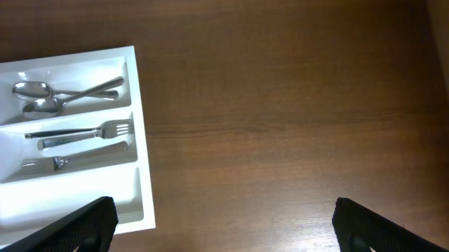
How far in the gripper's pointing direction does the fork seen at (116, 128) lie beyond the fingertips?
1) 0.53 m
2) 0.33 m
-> 2) 0.33 m
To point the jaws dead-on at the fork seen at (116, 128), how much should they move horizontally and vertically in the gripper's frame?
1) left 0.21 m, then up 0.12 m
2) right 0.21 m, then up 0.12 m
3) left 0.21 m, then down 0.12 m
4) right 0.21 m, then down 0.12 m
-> 3) left 0.21 m, then down 0.12 m
